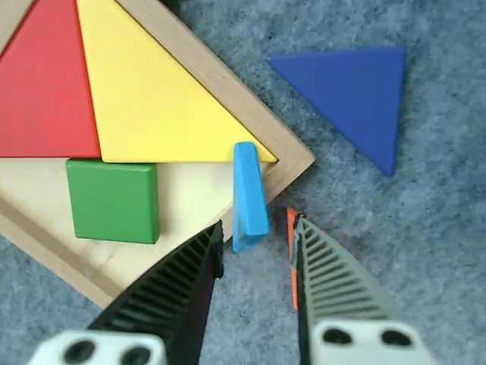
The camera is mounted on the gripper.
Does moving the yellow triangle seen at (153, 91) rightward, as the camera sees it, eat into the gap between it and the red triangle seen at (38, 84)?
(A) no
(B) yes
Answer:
A
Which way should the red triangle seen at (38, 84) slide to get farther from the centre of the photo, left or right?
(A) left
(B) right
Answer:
A
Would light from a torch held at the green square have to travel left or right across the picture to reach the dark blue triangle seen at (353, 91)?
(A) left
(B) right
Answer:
B
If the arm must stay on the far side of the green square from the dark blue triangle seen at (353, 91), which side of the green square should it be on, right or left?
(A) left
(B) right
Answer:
A
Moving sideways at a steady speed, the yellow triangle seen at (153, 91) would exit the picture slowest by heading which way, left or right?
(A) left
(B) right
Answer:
B
